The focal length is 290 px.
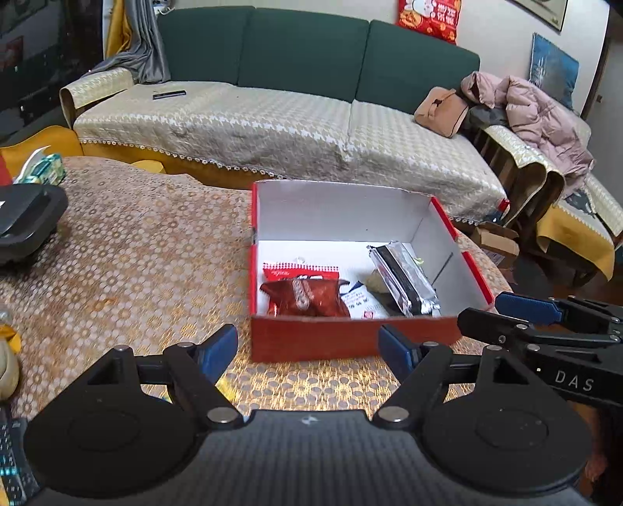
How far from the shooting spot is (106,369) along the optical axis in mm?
72

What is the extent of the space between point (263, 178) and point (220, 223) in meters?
0.633

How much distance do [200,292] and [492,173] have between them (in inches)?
45.36

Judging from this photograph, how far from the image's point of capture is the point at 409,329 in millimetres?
278

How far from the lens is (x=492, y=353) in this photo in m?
0.084

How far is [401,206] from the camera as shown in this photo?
1.435ft

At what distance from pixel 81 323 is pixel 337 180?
0.903 meters

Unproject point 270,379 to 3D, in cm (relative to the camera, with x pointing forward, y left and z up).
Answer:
(31.0, 4.3, -13.6)

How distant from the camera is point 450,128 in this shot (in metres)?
1.118

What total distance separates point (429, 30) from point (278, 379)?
167.0 cm

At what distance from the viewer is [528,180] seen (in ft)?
2.986

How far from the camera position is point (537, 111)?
0.862 metres

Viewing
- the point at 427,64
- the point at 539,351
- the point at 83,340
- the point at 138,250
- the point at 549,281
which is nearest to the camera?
the point at 539,351

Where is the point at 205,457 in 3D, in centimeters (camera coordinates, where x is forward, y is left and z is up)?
(4.5, 2.0, -3.9)

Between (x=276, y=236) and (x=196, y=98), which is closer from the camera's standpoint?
(x=276, y=236)

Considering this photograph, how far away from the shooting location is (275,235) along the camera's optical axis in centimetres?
44.9

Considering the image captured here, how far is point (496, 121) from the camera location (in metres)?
1.026

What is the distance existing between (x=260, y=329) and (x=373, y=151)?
2.763 feet

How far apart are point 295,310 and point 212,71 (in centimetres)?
156.4

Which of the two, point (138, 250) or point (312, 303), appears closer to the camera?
point (312, 303)

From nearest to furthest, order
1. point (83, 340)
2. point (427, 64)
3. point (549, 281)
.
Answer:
1. point (83, 340)
2. point (549, 281)
3. point (427, 64)

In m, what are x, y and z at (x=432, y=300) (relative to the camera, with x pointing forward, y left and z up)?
(0.328, -0.150, -0.049)

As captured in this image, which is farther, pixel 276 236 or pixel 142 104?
pixel 142 104
